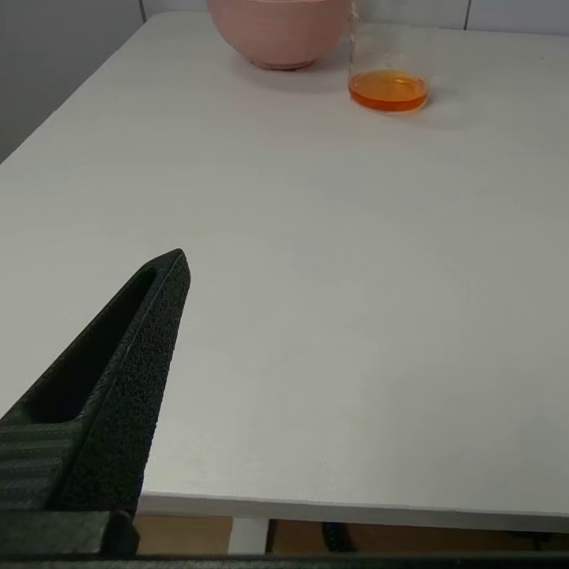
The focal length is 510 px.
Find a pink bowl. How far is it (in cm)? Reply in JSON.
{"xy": [283, 32], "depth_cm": 45.8}
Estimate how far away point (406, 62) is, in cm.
52.6
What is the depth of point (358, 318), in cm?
28.3
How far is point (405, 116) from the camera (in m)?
0.449
